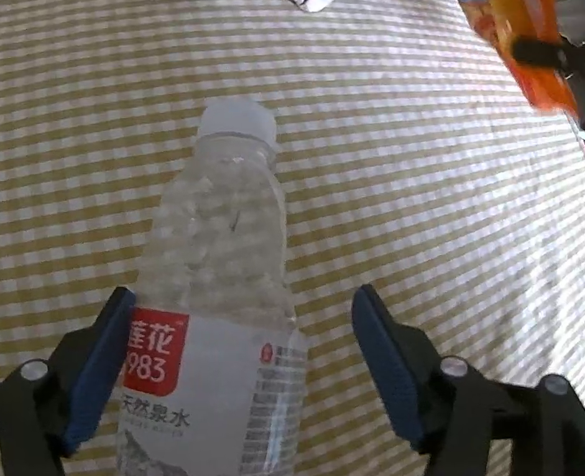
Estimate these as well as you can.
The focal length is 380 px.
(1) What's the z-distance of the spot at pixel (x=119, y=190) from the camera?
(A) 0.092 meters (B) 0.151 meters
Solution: B
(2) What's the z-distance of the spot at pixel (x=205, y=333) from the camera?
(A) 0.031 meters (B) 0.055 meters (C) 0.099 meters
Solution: C
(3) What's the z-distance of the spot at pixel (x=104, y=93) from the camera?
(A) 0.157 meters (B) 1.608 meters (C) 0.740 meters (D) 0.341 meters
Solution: A
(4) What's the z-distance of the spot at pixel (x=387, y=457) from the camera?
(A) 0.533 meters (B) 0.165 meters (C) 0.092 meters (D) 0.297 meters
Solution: B
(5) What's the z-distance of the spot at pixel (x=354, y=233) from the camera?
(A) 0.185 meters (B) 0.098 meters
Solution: A
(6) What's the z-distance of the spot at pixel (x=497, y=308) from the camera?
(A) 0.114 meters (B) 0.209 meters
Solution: B
